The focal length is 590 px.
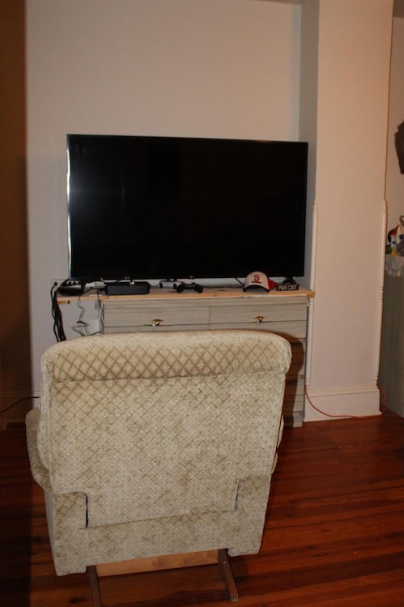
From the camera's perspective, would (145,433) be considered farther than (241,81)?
No

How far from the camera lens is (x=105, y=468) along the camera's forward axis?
172 cm

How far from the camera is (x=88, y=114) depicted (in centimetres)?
362

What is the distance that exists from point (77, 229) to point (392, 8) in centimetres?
237

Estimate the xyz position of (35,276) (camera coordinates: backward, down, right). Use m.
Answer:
(-3.68, -0.17, -1.03)

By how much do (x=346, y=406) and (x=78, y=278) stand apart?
6.26 feet

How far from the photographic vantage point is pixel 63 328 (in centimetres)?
372

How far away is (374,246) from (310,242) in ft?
1.41

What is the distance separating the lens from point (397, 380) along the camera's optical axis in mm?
3898

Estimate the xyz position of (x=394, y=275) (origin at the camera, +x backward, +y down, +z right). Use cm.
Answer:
(-387, -19, 128)

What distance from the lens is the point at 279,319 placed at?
3.55 m

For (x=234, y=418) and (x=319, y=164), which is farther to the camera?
(x=319, y=164)

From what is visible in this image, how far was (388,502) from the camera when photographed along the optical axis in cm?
274

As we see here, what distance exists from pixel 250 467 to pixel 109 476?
0.44 meters

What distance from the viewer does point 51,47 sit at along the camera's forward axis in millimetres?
3517

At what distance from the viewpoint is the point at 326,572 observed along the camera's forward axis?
2201 millimetres

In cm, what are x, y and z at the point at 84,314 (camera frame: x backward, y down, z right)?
(-378, 7, -75)

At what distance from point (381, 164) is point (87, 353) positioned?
9.13 feet

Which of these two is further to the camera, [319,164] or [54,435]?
[319,164]

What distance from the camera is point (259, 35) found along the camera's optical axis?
3.77 m

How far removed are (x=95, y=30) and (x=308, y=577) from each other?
3158 millimetres
